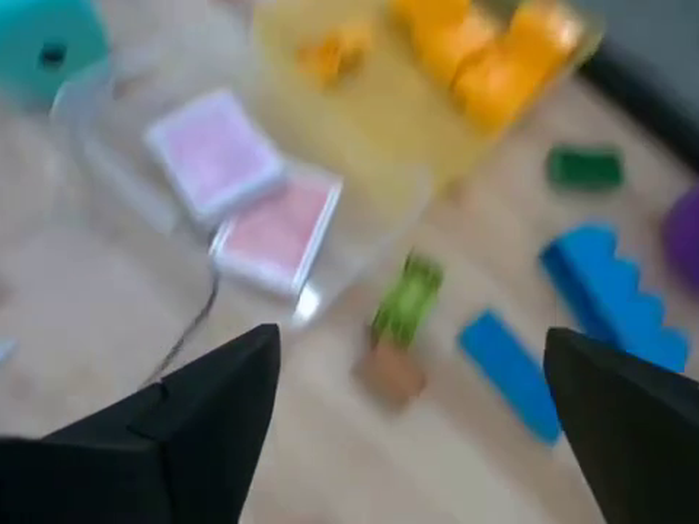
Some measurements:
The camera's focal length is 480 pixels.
1. Suppose the robot wants the cyan die at (35,38) to leave its view as fast as possible. Should it rotate the camera right or left?
right
2. If the arm carries something sideways from the pink-backed card at (268,240) to the cyan die at (35,38), which direction does it move across the picture, left or right?
left
